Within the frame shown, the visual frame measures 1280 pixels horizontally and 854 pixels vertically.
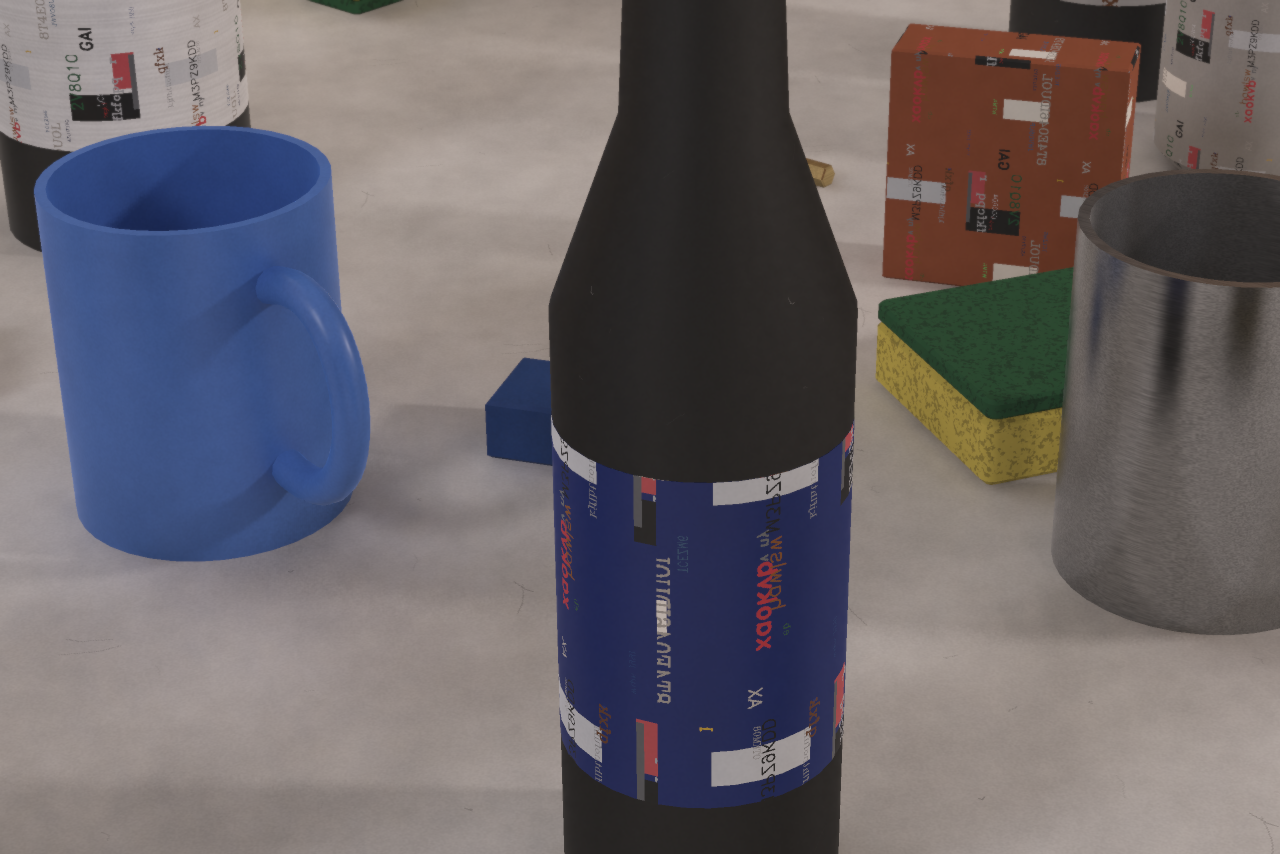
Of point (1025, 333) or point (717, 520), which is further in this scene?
point (1025, 333)

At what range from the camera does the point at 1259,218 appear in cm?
64.0

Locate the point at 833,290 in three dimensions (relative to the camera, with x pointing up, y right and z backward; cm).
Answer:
(2.6, 3.6, -45.7)

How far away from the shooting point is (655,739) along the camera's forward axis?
1.589ft

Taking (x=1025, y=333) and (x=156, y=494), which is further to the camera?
(x=1025, y=333)

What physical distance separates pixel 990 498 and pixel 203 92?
0.31 metres

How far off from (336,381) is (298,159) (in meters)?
0.09

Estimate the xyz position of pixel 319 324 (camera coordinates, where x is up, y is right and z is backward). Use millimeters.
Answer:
(26, -80, -610)

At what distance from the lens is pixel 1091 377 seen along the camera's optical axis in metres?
0.61

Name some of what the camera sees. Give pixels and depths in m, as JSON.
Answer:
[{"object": "box", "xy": [999, 149], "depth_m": 0.784}]

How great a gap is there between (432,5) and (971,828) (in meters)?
0.62

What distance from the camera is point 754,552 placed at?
46.4cm

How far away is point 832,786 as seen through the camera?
50.9 cm

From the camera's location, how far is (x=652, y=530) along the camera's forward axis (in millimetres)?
462

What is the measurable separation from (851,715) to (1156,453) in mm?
100

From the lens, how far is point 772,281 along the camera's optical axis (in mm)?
445

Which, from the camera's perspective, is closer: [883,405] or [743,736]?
[743,736]

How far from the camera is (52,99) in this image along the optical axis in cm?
81.0
